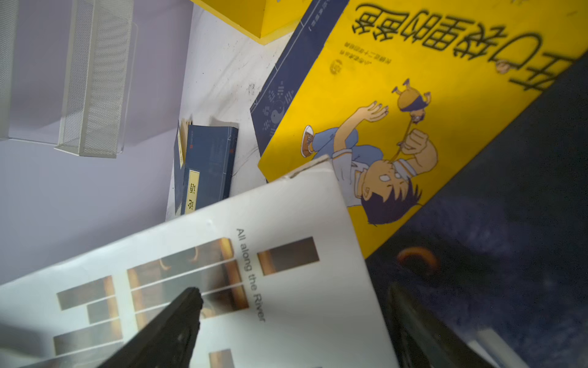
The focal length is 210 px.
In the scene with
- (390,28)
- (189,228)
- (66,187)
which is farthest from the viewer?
(66,187)

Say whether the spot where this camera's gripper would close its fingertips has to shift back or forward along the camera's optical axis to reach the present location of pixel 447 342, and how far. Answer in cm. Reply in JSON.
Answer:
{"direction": "back", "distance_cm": 3.3}

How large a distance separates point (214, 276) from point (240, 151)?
230mm

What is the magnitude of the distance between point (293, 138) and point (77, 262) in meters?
0.161

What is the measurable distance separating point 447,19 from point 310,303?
0.149 meters

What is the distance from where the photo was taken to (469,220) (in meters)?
0.091

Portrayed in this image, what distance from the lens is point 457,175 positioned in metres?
0.094

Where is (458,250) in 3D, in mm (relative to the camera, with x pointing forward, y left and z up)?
(94, -76, -31)

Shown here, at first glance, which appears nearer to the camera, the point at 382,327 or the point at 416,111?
the point at 382,327

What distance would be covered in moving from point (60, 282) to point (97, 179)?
1.815ft

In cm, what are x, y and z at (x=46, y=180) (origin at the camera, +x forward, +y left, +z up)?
(48.1, 57.1, -0.6)

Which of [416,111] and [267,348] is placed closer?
[267,348]

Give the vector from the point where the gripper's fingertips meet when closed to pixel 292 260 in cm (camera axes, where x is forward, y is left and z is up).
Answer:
(-0.3, -0.2, 1.6)

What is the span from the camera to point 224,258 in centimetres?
10.0

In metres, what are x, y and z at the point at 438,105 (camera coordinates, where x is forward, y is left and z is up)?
(0.112, -0.080, 0.037)

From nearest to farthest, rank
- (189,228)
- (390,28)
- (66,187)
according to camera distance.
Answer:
(189,228) < (390,28) < (66,187)

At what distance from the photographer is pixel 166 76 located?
598 mm

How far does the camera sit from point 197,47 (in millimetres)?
523

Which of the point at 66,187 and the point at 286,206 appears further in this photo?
the point at 66,187

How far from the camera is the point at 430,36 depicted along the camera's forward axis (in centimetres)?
11.3

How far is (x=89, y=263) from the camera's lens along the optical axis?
0.121 metres

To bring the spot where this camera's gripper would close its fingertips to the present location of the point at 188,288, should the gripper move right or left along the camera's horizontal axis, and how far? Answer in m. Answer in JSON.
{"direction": "left", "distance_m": 0.044}

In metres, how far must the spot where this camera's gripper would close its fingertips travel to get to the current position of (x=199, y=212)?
0.057

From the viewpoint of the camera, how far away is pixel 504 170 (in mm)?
85

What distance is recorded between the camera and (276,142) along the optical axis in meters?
0.188

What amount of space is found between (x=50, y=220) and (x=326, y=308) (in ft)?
2.383

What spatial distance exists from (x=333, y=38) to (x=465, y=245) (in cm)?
14.3
